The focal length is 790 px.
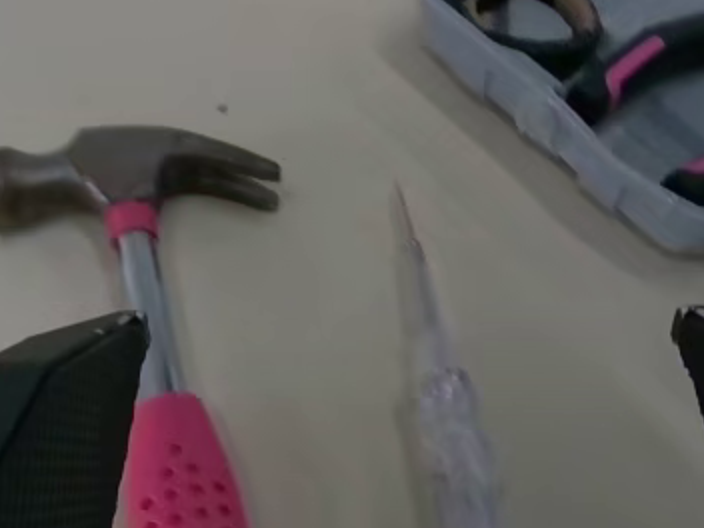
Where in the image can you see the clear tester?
(457, 453)

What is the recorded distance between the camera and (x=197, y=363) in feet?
0.592

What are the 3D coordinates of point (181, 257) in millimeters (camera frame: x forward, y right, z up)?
(198, -43, 2)

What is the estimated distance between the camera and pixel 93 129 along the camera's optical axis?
0.659 ft

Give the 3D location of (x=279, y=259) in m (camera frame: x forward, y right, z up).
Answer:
(0.198, -0.019, 0.001)

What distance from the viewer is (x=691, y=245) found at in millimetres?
202

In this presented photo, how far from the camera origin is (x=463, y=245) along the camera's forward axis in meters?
0.204

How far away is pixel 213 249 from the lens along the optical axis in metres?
0.199

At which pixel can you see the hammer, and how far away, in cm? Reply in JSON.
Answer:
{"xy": [167, 453], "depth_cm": 15.4}

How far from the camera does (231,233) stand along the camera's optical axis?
0.202 metres

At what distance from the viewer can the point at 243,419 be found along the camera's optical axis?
0.172 m

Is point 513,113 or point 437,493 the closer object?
point 437,493

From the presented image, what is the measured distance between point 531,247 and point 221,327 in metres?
0.083

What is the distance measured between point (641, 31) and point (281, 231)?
126 mm

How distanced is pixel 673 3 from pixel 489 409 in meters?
0.151

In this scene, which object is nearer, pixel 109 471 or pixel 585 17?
pixel 109 471

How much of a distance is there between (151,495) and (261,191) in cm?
8.7

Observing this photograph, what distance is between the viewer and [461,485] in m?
0.154

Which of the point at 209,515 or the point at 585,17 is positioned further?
the point at 585,17
